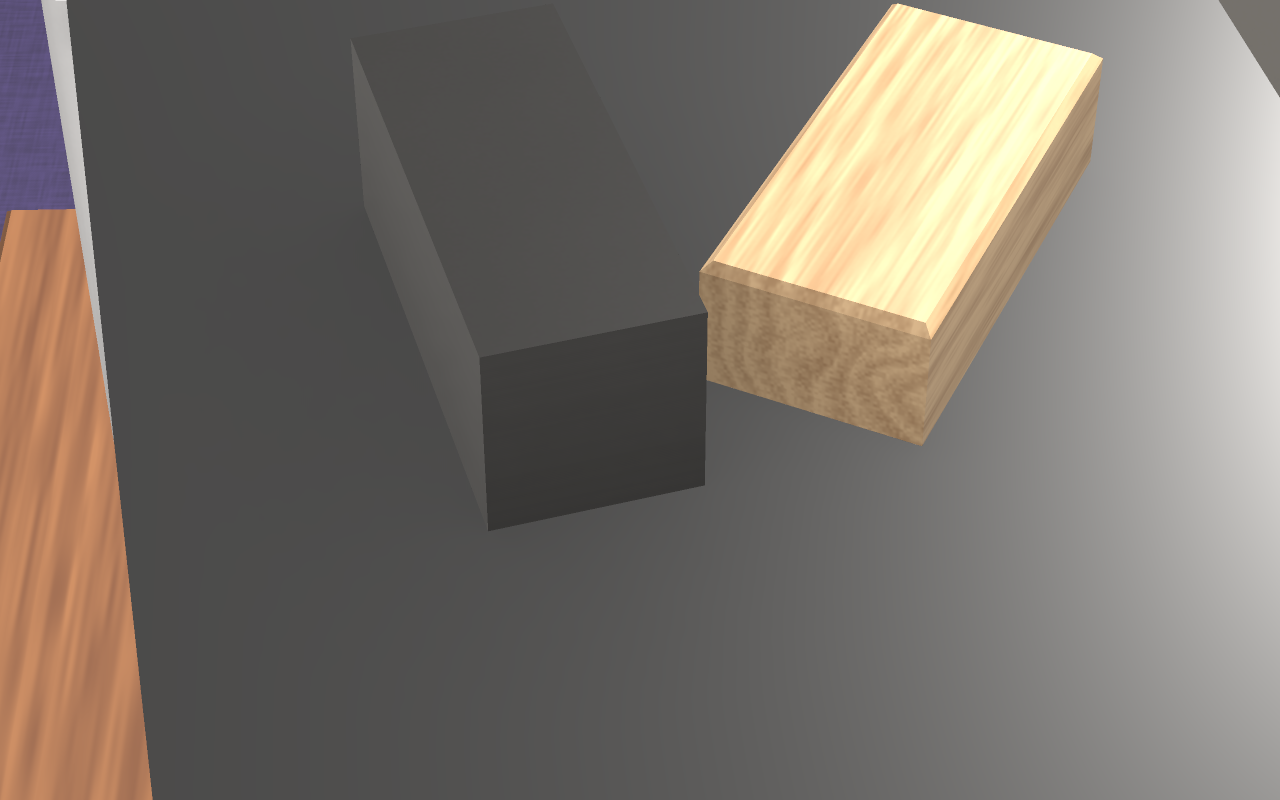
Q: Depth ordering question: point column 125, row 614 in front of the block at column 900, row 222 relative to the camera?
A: no
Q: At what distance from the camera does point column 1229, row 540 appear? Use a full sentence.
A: The distance between the camera and point column 1229, row 540 comes out to 402 mm.
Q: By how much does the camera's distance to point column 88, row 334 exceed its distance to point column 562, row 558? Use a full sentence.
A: Measured from the camera, point column 88, row 334 sits behind point column 562, row 558 by 465 mm.
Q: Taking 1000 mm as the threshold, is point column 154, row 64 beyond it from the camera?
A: no
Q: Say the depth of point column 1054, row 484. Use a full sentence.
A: Point column 1054, row 484 appears at a camera distance of 410 mm.
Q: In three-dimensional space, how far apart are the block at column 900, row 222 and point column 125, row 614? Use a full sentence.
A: The vector from the block at column 900, row 222 to point column 125, row 614 has a length of 409 mm.
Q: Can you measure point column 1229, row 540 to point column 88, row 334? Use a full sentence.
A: Point column 1229, row 540 and point column 88, row 334 sit about 524 mm from each other.
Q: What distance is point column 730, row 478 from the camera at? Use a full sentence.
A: By my estimate, point column 730, row 478 is 411 mm from the camera.
